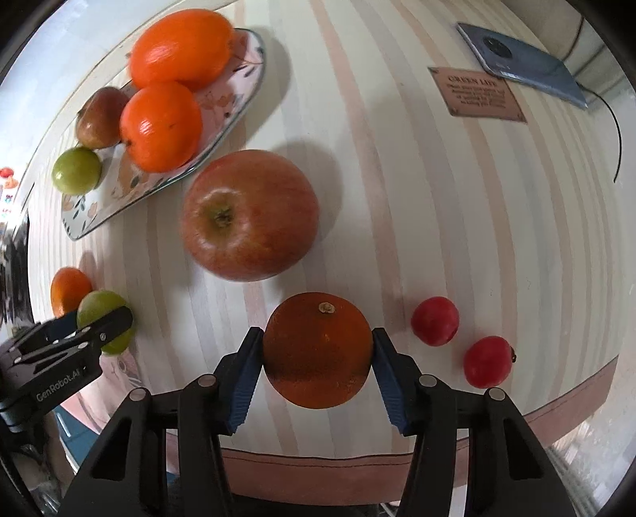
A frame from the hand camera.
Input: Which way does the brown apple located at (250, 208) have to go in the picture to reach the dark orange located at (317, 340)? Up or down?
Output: Down.
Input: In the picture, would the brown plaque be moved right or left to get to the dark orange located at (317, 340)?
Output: Left.
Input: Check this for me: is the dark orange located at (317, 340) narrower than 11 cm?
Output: Yes.
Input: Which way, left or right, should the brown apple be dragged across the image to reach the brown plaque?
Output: Right.
